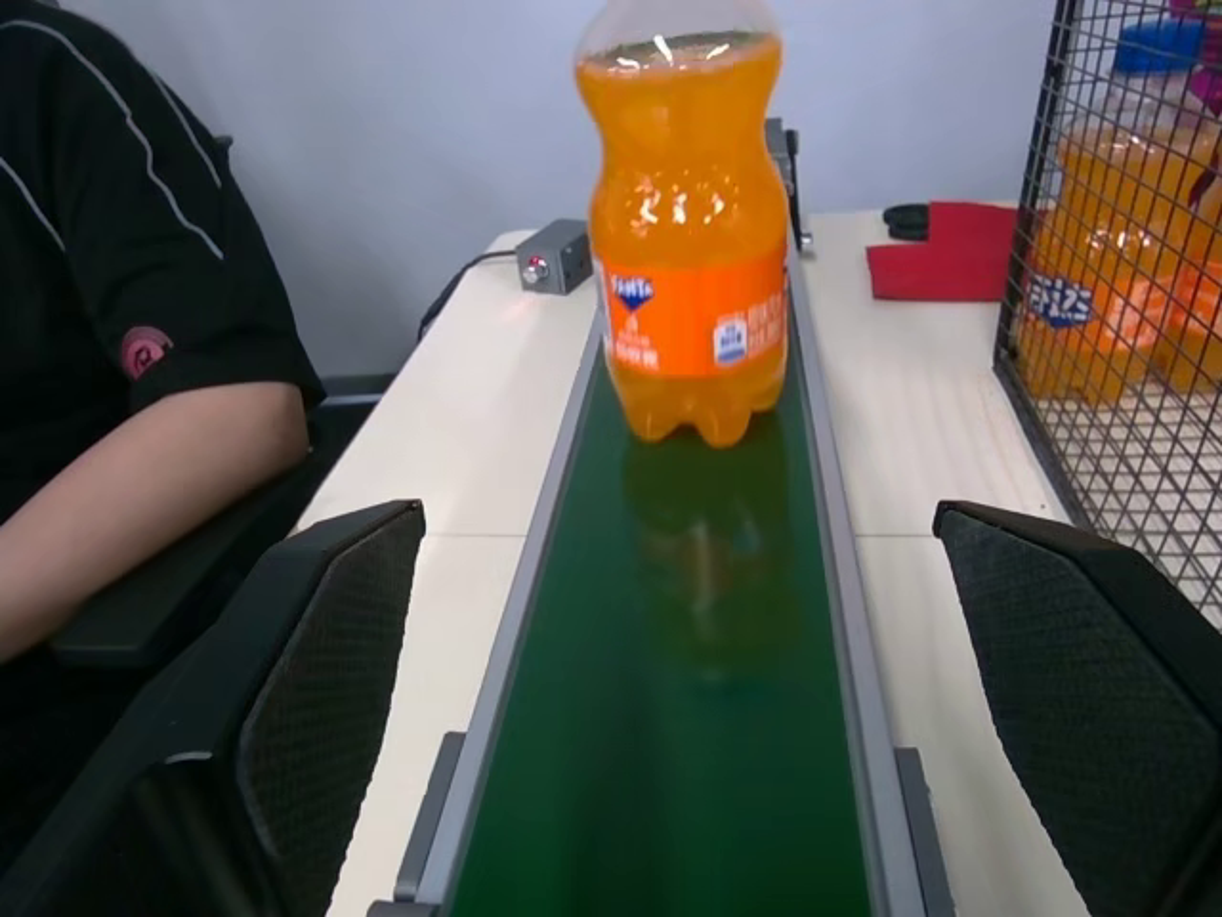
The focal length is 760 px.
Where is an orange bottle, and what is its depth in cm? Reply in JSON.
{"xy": [676, 75], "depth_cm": 20.2}
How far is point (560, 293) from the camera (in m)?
0.562
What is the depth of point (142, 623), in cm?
43.4
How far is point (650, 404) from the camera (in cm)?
25.8
